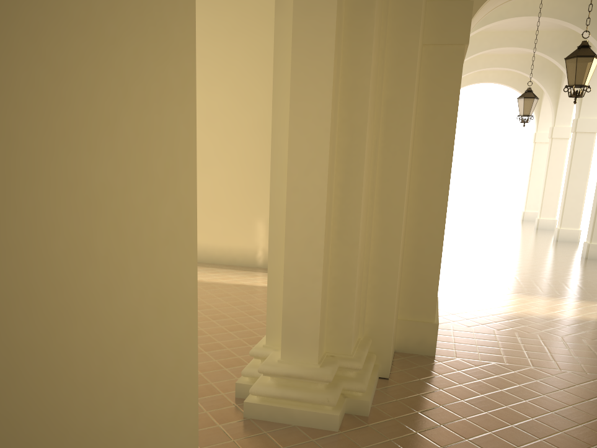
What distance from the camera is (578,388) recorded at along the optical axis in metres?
5.76

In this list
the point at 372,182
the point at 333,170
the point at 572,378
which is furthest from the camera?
the point at 572,378

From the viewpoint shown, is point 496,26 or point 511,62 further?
point 511,62

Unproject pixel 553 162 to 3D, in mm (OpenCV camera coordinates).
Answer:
(10093, -2394, 22162)

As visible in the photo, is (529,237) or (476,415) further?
(529,237)

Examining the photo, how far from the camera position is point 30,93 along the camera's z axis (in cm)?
36

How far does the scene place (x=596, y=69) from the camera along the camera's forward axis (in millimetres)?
17775

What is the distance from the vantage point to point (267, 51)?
37.3 ft

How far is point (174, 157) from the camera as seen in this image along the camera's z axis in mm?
566

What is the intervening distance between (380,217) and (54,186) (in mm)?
5365

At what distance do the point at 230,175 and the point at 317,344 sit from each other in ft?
24.6

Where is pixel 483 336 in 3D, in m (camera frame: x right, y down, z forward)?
(2.61, 1.57, 7.51)

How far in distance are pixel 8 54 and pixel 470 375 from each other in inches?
248

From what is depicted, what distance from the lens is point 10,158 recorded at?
0.35 metres

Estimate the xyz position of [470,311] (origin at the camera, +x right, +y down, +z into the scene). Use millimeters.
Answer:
(2852, 1434, 8882)

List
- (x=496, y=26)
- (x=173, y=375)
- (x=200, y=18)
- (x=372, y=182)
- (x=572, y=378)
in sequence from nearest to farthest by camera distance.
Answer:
(x=173, y=375)
(x=372, y=182)
(x=572, y=378)
(x=200, y=18)
(x=496, y=26)

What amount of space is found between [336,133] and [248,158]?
274 inches

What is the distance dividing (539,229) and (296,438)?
20.6m

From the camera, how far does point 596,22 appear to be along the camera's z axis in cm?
1463

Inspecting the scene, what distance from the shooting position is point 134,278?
0.50 m

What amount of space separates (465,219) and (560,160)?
4867 mm

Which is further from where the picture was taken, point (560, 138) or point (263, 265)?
point (560, 138)

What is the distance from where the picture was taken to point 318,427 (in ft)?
15.0
